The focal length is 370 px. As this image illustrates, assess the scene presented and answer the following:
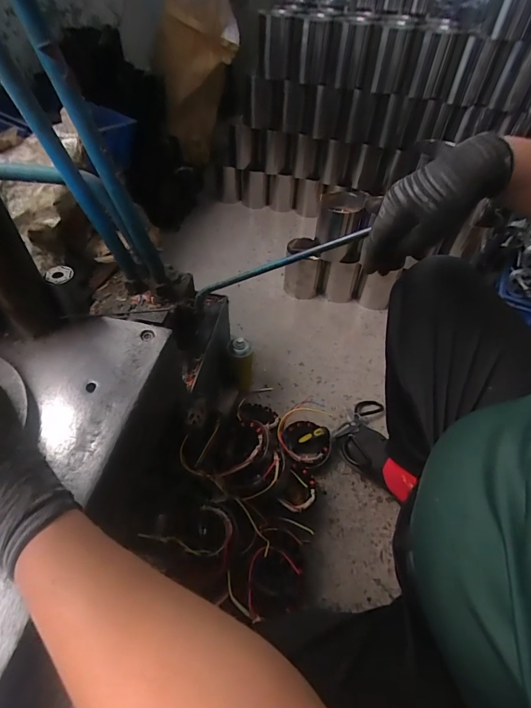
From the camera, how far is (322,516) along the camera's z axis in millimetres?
802

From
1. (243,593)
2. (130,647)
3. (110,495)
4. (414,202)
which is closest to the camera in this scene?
(130,647)

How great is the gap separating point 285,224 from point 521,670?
1.51 m

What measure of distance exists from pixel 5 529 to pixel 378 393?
2.924 ft

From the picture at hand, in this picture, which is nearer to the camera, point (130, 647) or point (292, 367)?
point (130, 647)

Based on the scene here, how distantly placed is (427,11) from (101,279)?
56.00 inches

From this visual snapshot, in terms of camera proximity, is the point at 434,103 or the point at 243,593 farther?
the point at 434,103

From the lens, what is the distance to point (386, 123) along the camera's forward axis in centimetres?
125.3

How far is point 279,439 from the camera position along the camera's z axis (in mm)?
856

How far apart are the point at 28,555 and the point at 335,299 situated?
1.14 metres

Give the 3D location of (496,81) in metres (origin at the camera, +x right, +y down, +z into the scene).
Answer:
(0.687, -0.812, 1.099)

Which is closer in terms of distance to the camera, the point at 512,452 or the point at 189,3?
the point at 512,452

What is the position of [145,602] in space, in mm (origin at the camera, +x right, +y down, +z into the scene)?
(-78, 161, 244)

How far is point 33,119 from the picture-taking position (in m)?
0.47

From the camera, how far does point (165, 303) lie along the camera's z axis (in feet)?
2.26

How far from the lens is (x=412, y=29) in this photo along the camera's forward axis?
1105 mm

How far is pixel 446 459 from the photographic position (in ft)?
1.31

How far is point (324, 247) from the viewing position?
1.706 ft

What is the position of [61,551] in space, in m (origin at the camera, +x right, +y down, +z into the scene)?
(-0.137, 0.132, 0.252)

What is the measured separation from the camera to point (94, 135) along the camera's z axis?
0.47m

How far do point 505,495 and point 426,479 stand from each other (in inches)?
3.50

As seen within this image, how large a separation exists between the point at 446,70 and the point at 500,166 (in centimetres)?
106.3

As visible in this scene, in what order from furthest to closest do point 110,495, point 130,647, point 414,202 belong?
point 110,495, point 414,202, point 130,647
